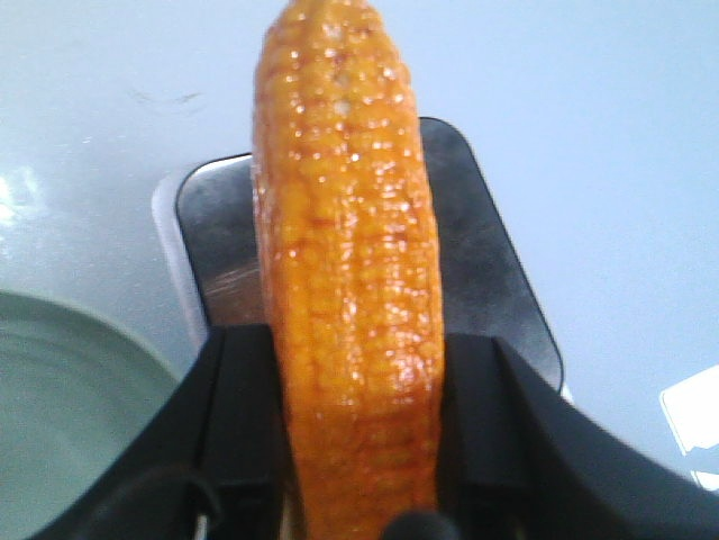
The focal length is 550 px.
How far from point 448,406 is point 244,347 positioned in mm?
38

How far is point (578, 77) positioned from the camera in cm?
35.7

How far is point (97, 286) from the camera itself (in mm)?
228

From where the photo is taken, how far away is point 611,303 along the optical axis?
306 mm

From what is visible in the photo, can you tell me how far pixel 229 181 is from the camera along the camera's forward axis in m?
0.218

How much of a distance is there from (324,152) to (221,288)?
121 millimetres

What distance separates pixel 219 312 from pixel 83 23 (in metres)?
0.169

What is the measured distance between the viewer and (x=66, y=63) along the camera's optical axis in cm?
25.8

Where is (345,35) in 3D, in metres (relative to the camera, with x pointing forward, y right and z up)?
(0.101, -0.003, 0.038)

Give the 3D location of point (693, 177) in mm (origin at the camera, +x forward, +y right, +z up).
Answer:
(359, 215, 44)

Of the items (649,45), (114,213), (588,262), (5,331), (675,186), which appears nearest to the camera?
(5,331)

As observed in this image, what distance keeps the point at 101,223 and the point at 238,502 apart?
0.192 meters

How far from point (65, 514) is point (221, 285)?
0.458 feet

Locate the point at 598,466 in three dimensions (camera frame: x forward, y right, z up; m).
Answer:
(0.071, 0.030, -0.028)

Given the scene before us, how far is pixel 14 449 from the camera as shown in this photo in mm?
195

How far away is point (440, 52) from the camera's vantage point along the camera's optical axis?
0.330 m

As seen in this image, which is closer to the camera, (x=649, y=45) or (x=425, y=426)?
(x=425, y=426)

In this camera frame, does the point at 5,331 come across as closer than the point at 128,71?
Yes

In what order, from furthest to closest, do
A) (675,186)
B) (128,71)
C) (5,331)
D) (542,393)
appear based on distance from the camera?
(675,186), (128,71), (5,331), (542,393)

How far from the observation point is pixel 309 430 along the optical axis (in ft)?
0.306

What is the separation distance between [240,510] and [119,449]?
0.151m

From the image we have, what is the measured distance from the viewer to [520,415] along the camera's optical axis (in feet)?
0.286

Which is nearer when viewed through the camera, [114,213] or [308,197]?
[308,197]
